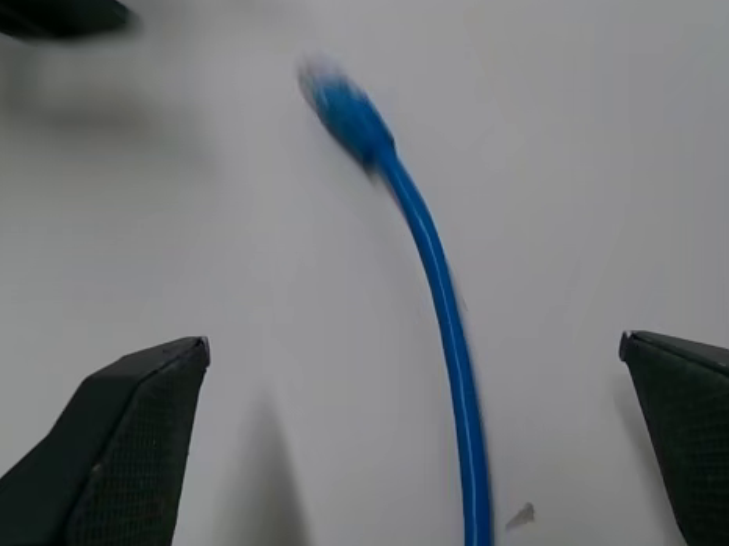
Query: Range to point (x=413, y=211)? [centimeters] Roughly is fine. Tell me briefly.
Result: The range from the camera to point (x=413, y=211) is 15 cm.
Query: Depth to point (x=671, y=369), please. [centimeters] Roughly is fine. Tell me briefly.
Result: The distance from the camera to point (x=671, y=369) is 9 cm.
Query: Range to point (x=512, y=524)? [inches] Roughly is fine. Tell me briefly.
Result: The range from the camera to point (x=512, y=524) is 4 in.
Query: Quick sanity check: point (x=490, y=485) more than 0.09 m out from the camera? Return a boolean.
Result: True
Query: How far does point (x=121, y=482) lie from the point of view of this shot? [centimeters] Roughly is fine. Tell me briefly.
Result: The range from the camera to point (x=121, y=482) is 7 cm.
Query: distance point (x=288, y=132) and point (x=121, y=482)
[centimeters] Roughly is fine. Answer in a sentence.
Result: The vector from point (x=288, y=132) to point (x=121, y=482) has a length of 13 cm.
